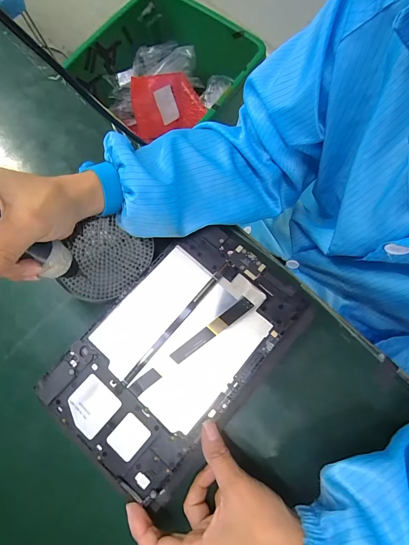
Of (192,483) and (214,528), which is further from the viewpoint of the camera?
(192,483)

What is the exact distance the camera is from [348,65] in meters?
0.236

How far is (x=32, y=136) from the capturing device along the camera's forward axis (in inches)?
14.69

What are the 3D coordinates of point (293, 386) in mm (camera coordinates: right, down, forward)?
(94, 119, 306)

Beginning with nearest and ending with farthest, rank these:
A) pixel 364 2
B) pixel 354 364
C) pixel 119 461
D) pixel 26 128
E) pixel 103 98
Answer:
pixel 364 2
pixel 119 461
pixel 354 364
pixel 26 128
pixel 103 98

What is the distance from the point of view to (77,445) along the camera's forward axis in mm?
272

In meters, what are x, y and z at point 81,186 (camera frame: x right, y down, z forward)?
(-0.102, -0.072, 0.245)

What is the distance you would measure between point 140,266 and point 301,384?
0.709 ft

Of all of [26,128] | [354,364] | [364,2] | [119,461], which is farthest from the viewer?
[26,128]

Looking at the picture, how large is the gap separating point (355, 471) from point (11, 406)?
324 millimetres

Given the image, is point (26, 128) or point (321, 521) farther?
point (26, 128)

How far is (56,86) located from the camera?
1.289 ft

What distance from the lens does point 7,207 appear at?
203 millimetres

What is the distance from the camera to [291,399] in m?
0.303

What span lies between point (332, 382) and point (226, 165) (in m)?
0.258

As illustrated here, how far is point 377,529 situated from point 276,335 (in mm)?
155

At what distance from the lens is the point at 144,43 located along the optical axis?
0.642 m

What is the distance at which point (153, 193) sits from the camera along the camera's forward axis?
0.258 m

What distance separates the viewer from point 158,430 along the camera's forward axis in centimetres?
27.2

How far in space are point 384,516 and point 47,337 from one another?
336 millimetres

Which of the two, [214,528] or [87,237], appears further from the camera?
[87,237]

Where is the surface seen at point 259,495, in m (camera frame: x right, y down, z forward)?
(0.043, 0.172, 0.227)

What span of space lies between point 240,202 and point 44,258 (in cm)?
20.6
